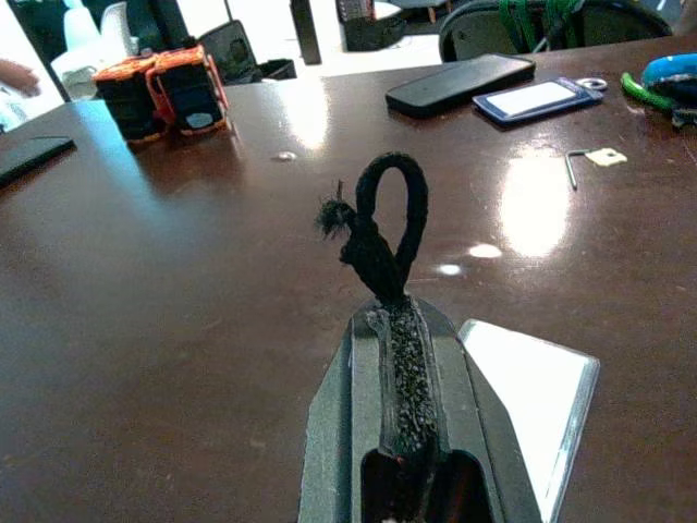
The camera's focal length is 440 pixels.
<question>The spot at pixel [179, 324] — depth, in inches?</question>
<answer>10.5 inches</answer>
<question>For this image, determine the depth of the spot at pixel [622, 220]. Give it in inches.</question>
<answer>10.5 inches</answer>
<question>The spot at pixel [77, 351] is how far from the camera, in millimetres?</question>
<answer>264 millimetres</answer>
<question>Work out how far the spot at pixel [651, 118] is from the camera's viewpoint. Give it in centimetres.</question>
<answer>36.2 centimetres</answer>
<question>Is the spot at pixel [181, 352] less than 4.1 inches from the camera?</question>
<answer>no</answer>
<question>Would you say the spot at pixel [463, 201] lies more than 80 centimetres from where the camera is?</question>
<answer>no</answer>
